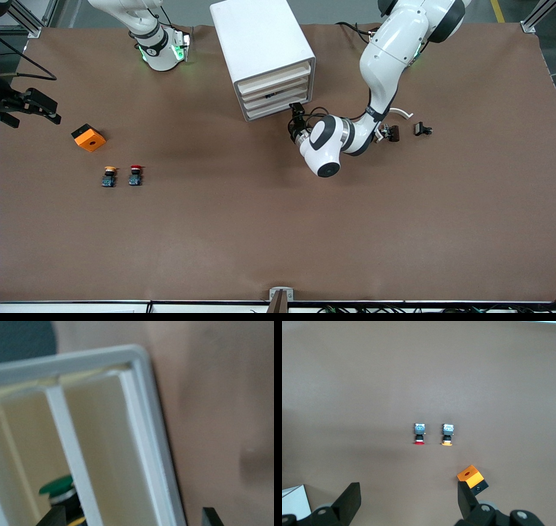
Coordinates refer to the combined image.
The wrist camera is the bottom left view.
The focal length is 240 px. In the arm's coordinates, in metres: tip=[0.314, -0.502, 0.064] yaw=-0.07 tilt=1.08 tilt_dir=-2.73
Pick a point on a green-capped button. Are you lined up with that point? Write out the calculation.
Green-capped button: at (64, 496)
Where the gripper would land if lowered straight down: (208, 483)
Error right in the image ≈ -0.078 m
Error up in the image ≈ -0.026 m
Image right, in the arm's axes = (cos(yaw), sin(yaw)) = (cos(-0.07), sin(-0.07)) = (0.998, -0.070)
Image up, in the arm's axes = (-sin(yaw), cos(yaw)) = (0.070, 0.998)
Move = error right × image right + error up × image up = -0.078 × (0.998, -0.070) + (-0.026) × (0.070, 0.998) = (-0.080, -0.020) m
New position = tip + move = (0.314, -0.502) + (-0.080, -0.020) = (0.234, -0.522) m
Distance to move = √((-0.080)² + (-0.020)²) = 0.082 m
Lined up (within 0.02 m)? 0.082 ≥ 0.02, so no
